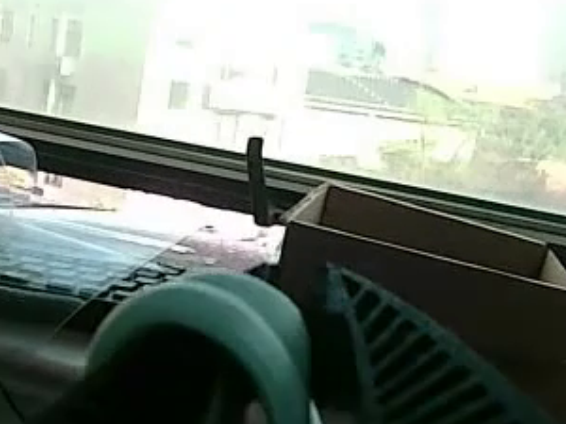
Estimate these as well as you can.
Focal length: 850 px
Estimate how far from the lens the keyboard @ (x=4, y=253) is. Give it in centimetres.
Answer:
Roughly 48.4 cm.
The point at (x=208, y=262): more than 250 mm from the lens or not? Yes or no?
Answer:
yes
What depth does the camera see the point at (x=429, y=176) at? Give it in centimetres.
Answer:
The point at (x=429, y=176) sits about 68.8 cm away.
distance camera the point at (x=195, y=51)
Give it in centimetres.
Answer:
Looks like 71.0 cm.
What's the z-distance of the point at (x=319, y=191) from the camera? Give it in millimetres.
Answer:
The camera is 470 mm from the point at (x=319, y=191).
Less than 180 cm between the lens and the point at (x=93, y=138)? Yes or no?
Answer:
yes
